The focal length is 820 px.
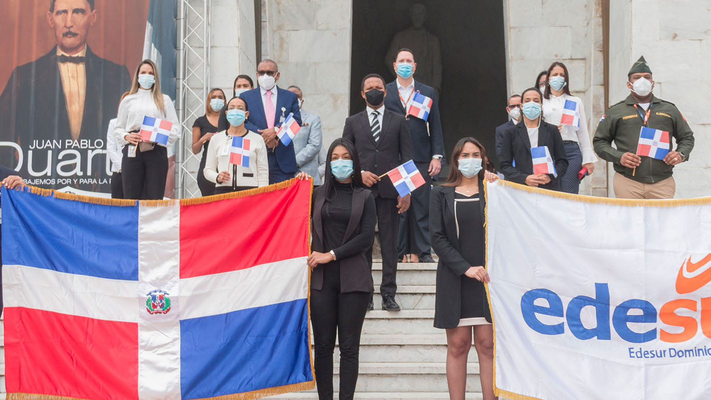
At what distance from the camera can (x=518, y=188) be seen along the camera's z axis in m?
5.57

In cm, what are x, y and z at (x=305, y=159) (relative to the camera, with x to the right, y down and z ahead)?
(-53, -44, 873)

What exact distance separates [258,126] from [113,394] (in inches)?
132

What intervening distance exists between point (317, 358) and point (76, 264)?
1.92 metres

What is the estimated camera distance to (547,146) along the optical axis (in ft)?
25.2

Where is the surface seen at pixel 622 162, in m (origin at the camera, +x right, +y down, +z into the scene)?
(2.37, -0.34, 7.18)

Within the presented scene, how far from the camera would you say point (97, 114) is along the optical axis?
38.7 feet

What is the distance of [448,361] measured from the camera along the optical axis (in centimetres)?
542

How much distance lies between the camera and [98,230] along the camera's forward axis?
19.8 ft

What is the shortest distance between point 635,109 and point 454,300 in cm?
330

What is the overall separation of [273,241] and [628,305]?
98.6 inches

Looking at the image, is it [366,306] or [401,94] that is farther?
[401,94]

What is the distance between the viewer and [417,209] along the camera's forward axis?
823cm

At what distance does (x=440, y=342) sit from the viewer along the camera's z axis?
681 cm

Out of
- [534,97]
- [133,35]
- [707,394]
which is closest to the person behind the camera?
[707,394]

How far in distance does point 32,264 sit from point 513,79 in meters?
9.46

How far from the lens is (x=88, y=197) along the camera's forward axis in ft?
19.9

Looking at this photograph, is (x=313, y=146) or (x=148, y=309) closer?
(x=148, y=309)

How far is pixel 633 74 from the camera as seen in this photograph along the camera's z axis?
7.44 m

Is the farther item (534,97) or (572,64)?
(572,64)

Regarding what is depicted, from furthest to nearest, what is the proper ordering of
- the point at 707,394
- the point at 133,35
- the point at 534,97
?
the point at 133,35, the point at 534,97, the point at 707,394

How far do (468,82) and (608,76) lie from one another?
21.4 ft

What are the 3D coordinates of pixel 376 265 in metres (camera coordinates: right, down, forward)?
(0.22, 0.68, 8.53)
